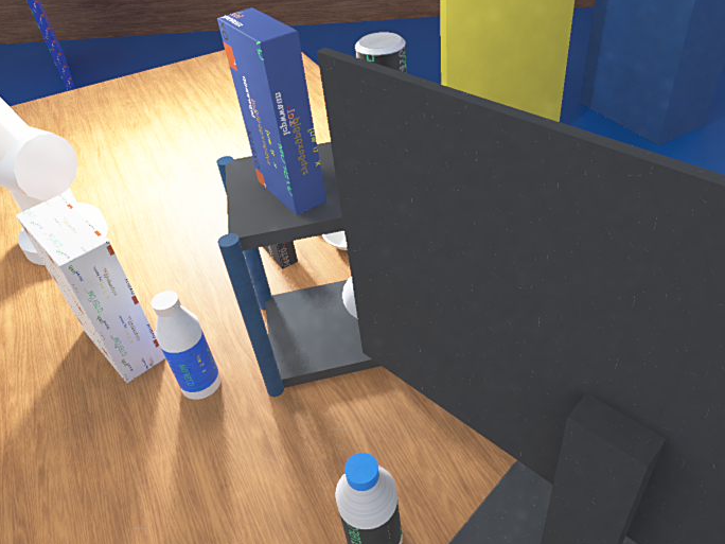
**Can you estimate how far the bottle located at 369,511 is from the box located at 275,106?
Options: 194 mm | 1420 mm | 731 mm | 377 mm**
377 mm

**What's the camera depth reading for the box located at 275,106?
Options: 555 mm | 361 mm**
555 mm

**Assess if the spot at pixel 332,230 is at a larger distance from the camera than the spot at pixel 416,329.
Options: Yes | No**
Yes

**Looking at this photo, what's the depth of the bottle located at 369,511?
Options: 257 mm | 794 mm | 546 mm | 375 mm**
546 mm

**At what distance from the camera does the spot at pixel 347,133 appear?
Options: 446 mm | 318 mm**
446 mm

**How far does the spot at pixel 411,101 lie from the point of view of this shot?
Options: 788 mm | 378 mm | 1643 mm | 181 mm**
378 mm

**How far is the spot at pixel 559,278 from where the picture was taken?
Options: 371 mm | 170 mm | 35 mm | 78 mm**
371 mm

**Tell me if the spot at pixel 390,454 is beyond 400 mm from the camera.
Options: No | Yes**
Yes

